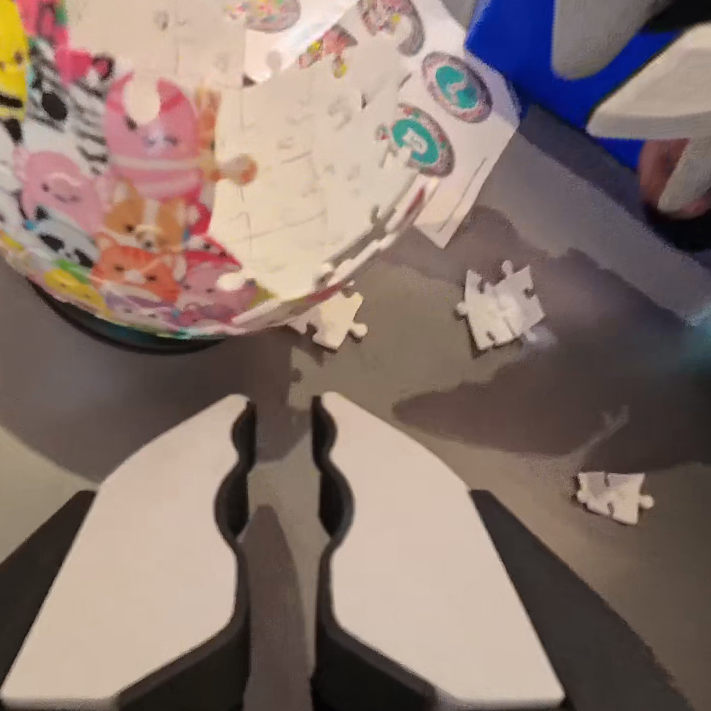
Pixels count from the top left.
> Find the depth of pixel (376,269). [centimeters]
The distance between the lens and pixel (376,269) is 24.7 centimeters.
> Distance from camera: which is greater, pixel (193,123) or pixel (556,687)?
Depth comparison of pixel (193,123) and pixel (556,687): the farther is pixel (193,123).
> Estimate depth: pixel (191,224). [centimeters]
Seen from the camera, pixel (191,224) lies at a depth of 10.3 centimeters.
> What's the distance between pixel (553,173) and pixel (193,123) in centimeters?
Taking depth into account, pixel (553,173) and pixel (193,123) are 29.0 centimeters apart.
